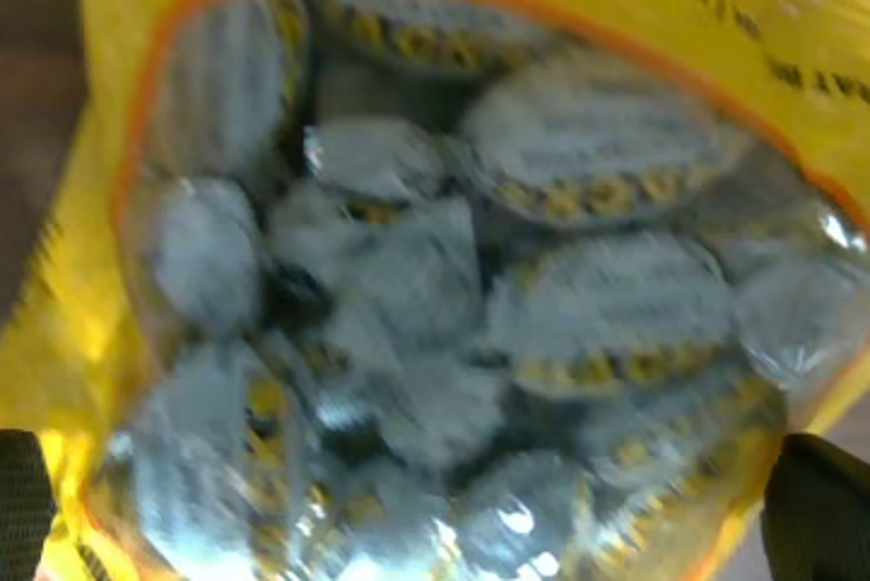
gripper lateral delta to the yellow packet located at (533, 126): right: 1.4cm
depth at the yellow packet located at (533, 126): 7.9cm
